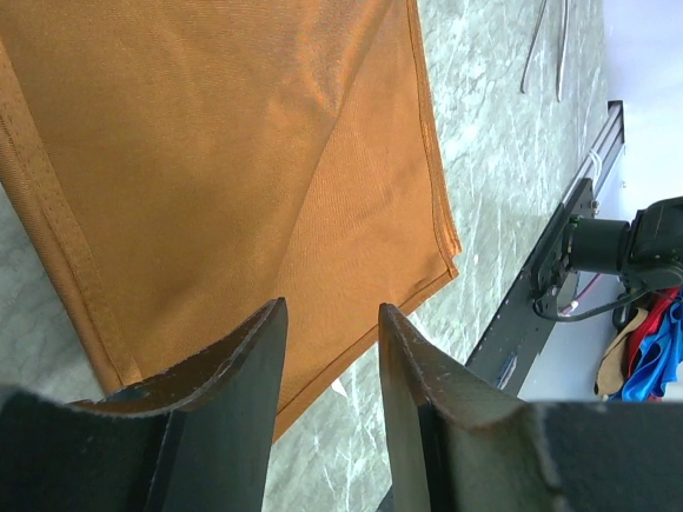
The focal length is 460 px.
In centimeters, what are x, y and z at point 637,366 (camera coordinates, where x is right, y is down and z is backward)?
(51.6, 19.3, -78.6)

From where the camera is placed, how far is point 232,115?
19.9 cm

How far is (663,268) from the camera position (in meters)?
0.441

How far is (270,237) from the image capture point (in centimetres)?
21.6

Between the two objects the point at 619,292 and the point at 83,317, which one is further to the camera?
the point at 619,292

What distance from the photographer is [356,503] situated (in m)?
0.302

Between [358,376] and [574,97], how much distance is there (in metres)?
0.439

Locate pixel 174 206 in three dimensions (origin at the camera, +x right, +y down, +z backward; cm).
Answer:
(-6.5, -1.9, -18.2)

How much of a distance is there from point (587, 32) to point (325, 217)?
485 mm

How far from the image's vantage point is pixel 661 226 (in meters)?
0.453

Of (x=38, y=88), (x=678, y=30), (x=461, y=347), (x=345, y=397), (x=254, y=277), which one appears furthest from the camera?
(x=678, y=30)

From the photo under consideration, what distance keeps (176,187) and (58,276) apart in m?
0.052

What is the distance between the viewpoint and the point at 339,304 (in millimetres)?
261

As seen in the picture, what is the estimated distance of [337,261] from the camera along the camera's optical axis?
0.256 metres

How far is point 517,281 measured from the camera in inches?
18.09

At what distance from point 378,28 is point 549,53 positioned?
28.0 centimetres

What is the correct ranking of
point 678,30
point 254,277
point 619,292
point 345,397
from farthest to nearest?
point 619,292
point 678,30
point 345,397
point 254,277

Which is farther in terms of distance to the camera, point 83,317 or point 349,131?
point 349,131

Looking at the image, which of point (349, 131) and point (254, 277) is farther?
point (349, 131)

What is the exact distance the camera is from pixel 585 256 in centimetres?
51.0

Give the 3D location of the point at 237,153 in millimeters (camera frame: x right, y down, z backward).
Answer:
(-45, -44, -200)

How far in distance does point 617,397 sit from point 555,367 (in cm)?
29.3

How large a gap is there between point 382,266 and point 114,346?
0.534 ft
